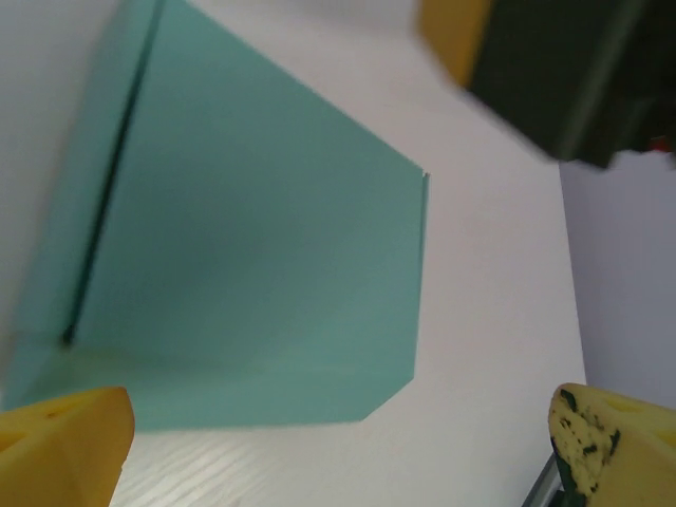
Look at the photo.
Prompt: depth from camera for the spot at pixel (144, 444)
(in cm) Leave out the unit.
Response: 14.5

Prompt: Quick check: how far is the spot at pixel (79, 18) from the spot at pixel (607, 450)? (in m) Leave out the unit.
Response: 0.191

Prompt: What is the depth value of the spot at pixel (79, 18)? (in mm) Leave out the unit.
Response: 139

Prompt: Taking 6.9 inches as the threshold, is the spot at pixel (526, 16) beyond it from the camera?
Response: Nope

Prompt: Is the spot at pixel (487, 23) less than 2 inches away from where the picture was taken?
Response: Nope

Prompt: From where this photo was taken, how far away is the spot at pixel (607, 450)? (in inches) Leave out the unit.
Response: 3.0

